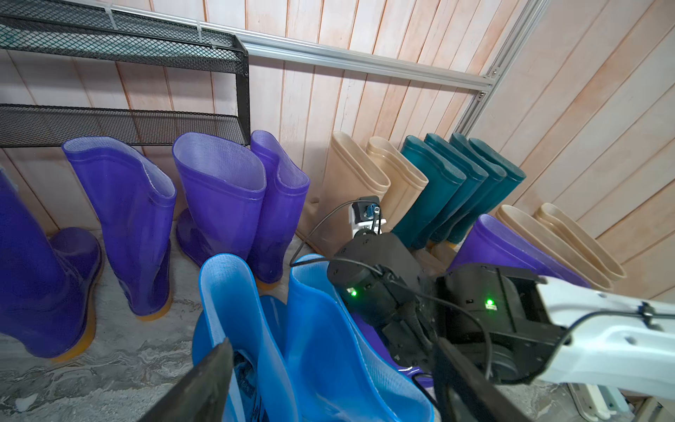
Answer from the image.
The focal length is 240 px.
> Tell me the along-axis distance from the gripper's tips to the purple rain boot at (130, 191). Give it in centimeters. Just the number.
23.7
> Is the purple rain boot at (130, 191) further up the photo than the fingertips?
Yes
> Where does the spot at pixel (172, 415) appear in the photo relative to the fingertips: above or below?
Below
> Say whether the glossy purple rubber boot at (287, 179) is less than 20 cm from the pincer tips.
No
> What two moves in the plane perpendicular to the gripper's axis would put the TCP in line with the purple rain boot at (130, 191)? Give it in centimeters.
left: 27.2, then down: 2.8
